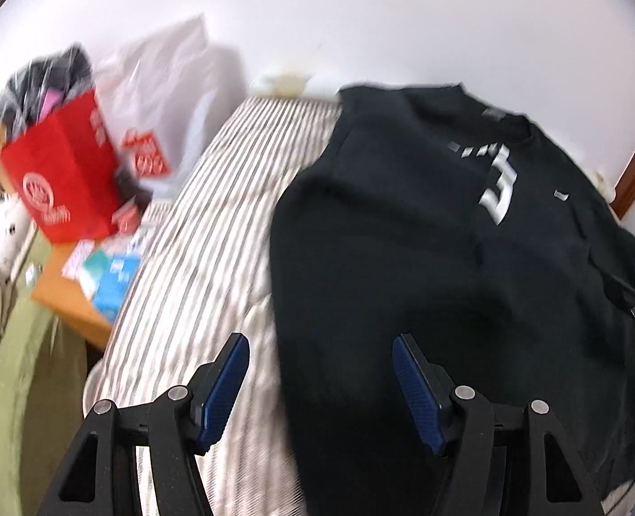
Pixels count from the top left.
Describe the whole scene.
A black long-sleeved top with white markings is laid out on a bed with patterned bedding, next to a pale wall. To the left, a red bag and a white plastic bag stand near some small packets on a wooden surface, with something green at the far left edge. Two black grippers with blue pads reach in from the bottom of the view.

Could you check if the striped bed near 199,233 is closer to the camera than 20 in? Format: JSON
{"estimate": true}

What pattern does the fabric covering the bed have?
Thin dark stripes on a pale background

